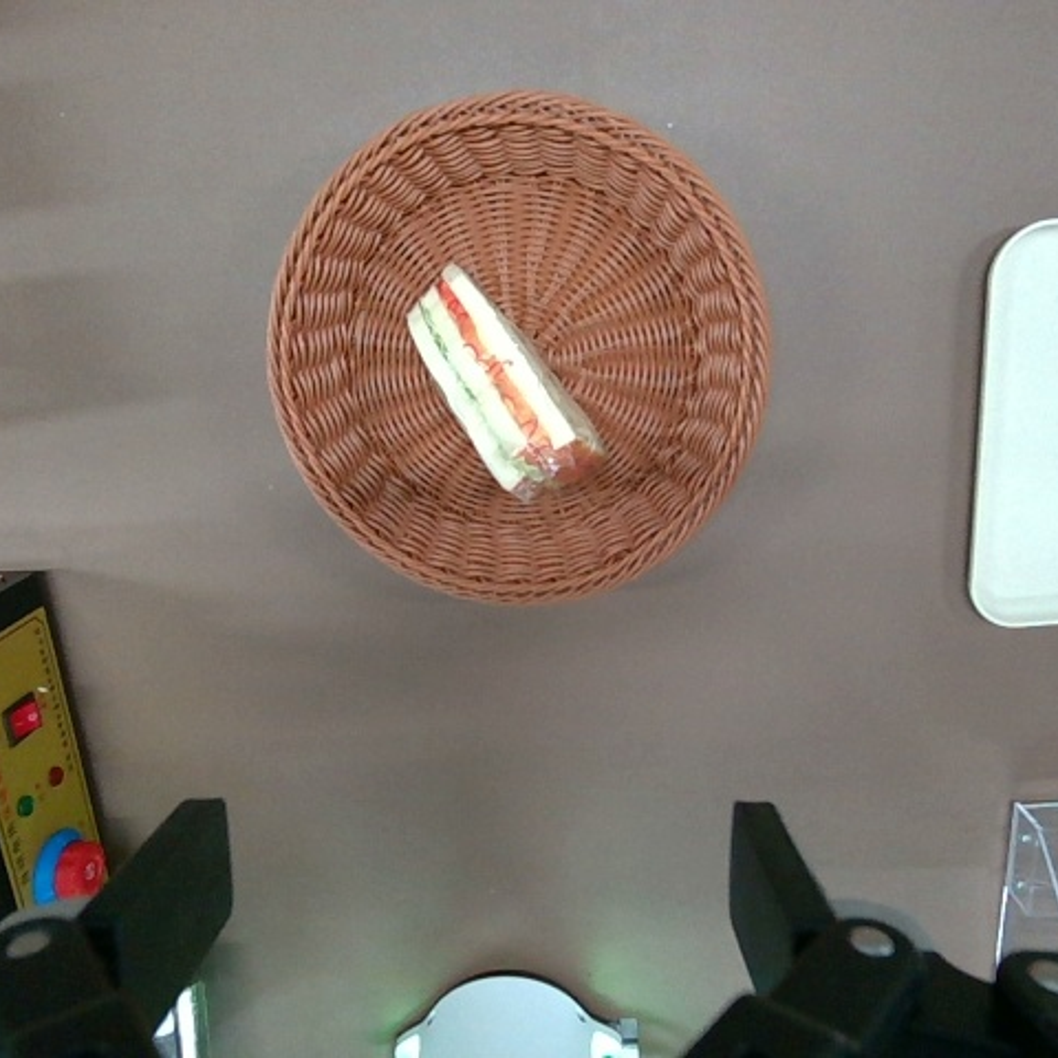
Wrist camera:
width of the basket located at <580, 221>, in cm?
28.9

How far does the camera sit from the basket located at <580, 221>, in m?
0.513

